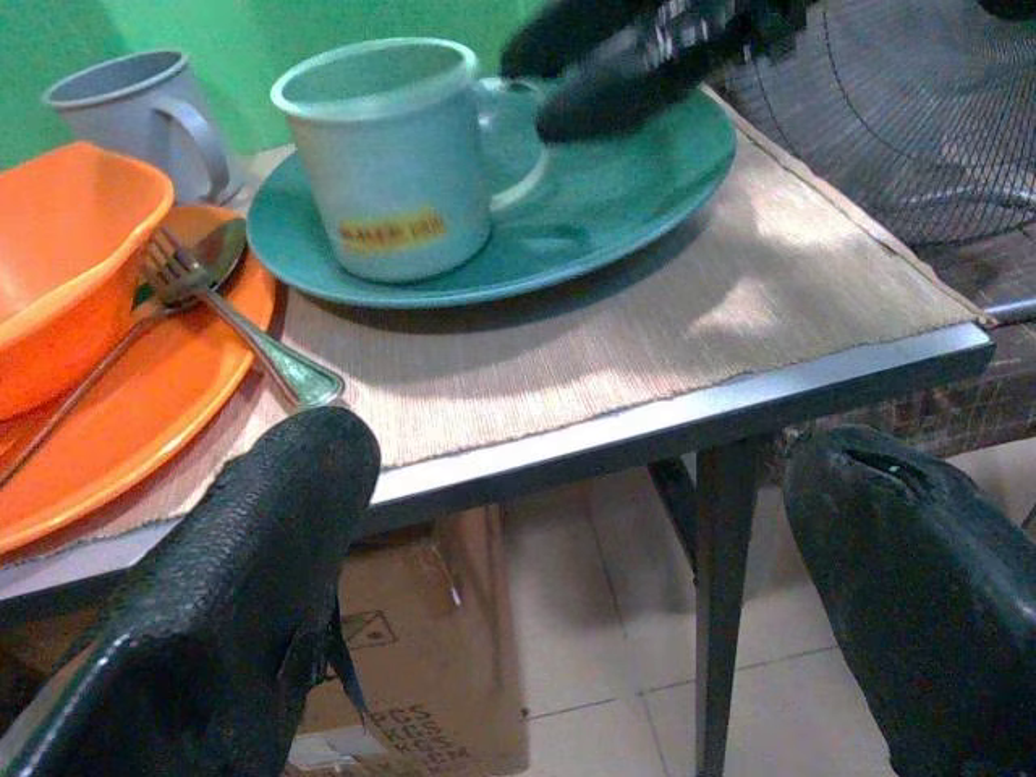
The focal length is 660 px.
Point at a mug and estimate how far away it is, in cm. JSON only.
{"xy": [382, 112], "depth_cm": 23.0}
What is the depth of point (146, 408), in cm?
25.5
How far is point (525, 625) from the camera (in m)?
0.843
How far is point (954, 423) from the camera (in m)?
0.578
